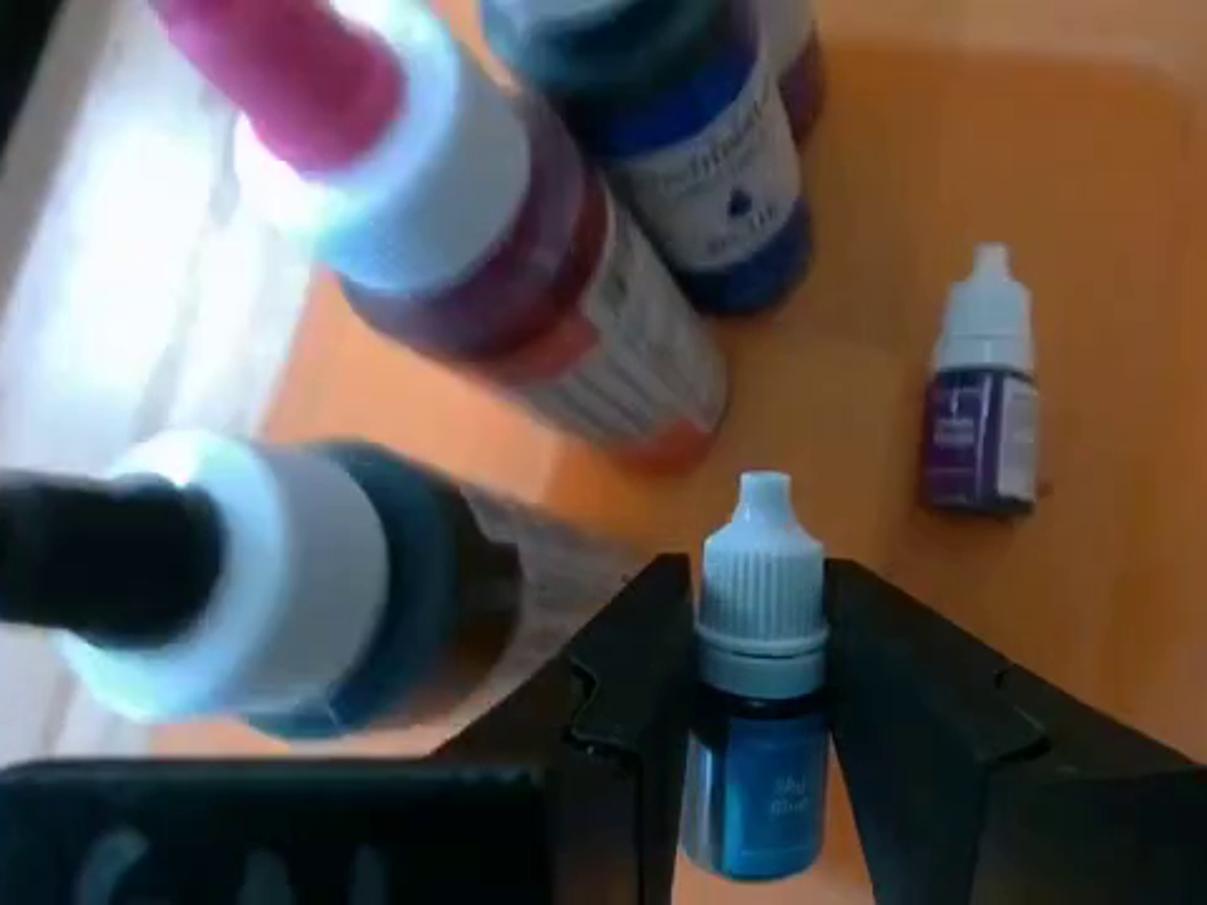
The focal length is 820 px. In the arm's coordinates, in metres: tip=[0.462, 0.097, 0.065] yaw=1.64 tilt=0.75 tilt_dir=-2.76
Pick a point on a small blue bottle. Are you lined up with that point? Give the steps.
Small blue bottle: pixel (760, 677)
Where the gripper would land, going straight down: (772, 602)
Error right in the picture ≈ 0.001 m
Error up in the picture ≈ -0.011 m
Picture right, in the arm's axes = (cos(yaw), sin(yaw)) = (cos(1.64), sin(1.64)) = (-0.069, 0.998)
Picture up, in the arm's axes = (-sin(yaw), cos(yaw)) = (-0.998, -0.069)
Move = error right × picture right + error up × picture up = 0.001 × (-0.069, 0.998) + (-0.011) × (-0.998, -0.069) = (0.011, 0.002) m
New position = tip + move = (0.462, 0.097) + (0.011, 0.002) = (0.473, 0.099) m
Distance to move = √(0.011² + 0.002²) = 0.011 m
Lined up (within 0.02 m)? 0.011 < 0.02, so yes
